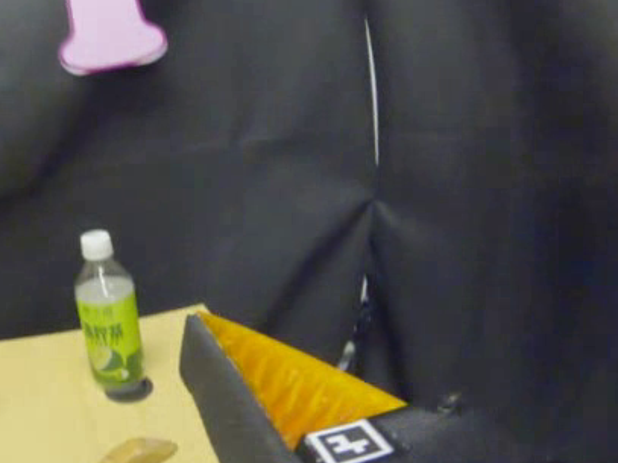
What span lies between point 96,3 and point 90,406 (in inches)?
24.44

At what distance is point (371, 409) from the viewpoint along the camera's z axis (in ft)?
0.364

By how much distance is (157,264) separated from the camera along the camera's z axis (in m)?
0.778

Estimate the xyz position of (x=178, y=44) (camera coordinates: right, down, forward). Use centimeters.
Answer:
(-18.8, -32.6, 68.3)

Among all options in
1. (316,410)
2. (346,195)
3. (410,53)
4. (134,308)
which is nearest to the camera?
(316,410)

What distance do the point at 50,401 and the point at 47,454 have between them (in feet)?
0.285

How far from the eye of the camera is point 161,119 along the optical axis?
702mm

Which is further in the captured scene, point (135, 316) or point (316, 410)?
point (135, 316)

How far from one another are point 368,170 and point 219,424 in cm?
84.1

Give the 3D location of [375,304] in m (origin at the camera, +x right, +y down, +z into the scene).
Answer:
(0.155, 0.173, 1.033)

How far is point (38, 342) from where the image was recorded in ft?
1.794

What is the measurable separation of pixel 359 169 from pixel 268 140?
20.6 cm

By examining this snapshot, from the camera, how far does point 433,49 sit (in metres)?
0.755

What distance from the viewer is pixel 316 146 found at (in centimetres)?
85.7

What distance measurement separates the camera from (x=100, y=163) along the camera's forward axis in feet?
2.206

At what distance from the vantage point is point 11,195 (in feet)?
1.991

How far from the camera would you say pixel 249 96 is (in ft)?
2.525

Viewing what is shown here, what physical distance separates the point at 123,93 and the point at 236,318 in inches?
19.39

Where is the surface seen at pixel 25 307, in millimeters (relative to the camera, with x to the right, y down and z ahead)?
(-438, 156, 683)

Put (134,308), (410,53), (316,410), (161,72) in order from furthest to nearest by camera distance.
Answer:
(410,53) > (161,72) > (134,308) > (316,410)

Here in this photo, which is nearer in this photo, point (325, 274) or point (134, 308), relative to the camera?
point (134, 308)

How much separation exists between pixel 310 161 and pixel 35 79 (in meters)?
0.490

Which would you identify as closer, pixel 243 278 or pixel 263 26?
pixel 263 26
